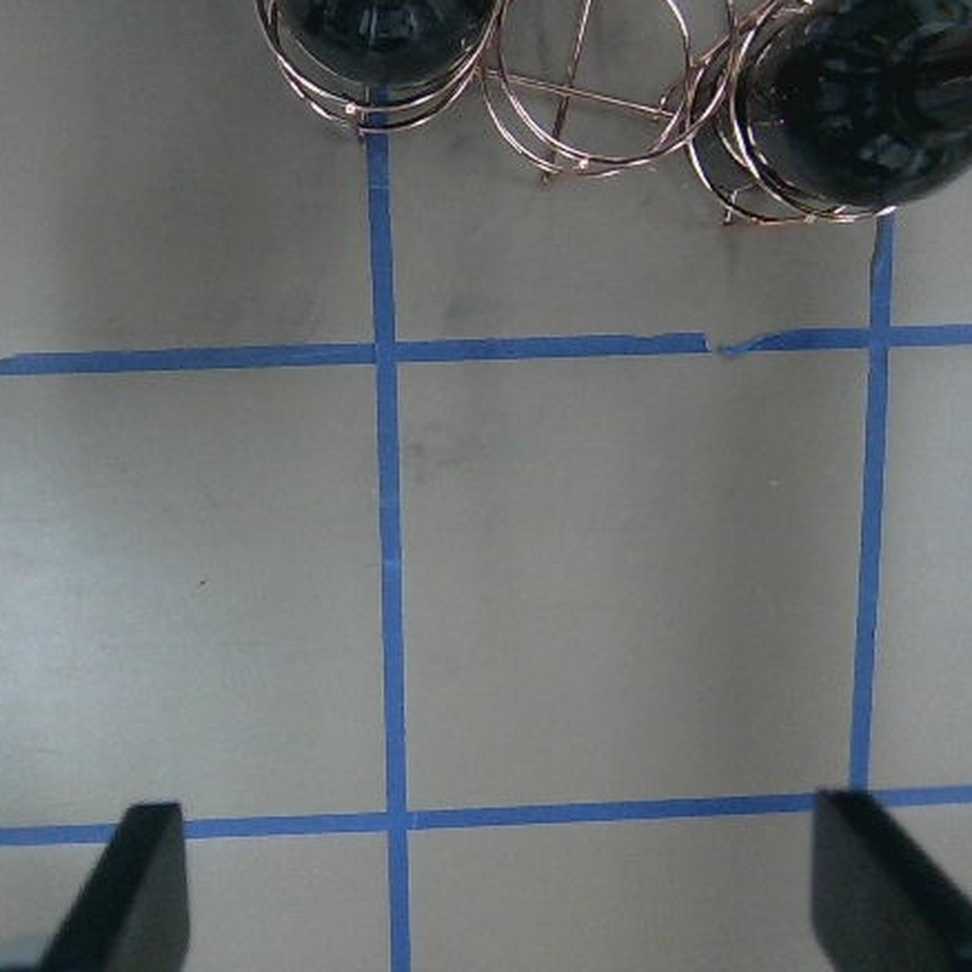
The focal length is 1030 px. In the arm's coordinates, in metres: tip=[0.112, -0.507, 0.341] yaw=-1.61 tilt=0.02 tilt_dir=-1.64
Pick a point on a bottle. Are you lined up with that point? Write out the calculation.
Bottle: at (882, 89)
Where the gripper would land: (426, 494)
Error right in the image ≈ 0.129 m
Error up in the image ≈ 0.146 m
Image right, in the arm's axes = (cos(yaw), sin(yaw)) = (cos(-1.61), sin(-1.61)) = (-0.039, -0.999)
Image up, in the arm's axes = (-sin(yaw), cos(yaw)) = (0.999, -0.039)
Move = error right × image right + error up × image up = 0.129 × (-0.039, -0.999) + 0.146 × (0.999, -0.039) = (0.141, -0.135) m
New position = tip + move = (0.112, -0.507) + (0.141, -0.135) = (0.253, -0.642) m
Length of the move = √(0.141² + (-0.135)²) = 0.195 m
Lined up (within 0.02 m)? 0.195 ≥ 0.02, so no
